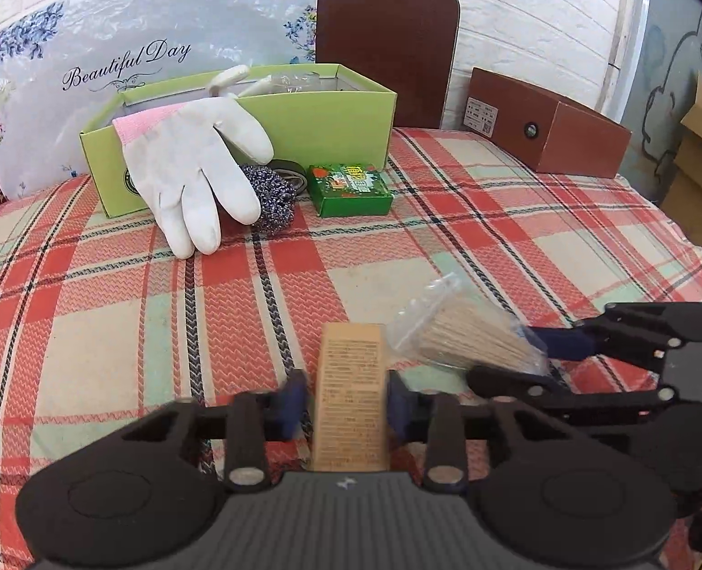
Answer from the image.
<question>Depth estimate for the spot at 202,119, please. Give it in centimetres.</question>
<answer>about 21.0 cm</answer>
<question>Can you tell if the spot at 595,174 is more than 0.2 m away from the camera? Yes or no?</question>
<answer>yes</answer>
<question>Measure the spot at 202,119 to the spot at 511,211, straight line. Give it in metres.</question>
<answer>about 0.298 m</answer>
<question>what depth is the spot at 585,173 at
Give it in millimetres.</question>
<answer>about 438 mm</answer>
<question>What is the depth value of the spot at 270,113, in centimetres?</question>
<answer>about 24.2 cm</answer>
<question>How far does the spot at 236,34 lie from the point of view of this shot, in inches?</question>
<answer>about 11.7 in</answer>
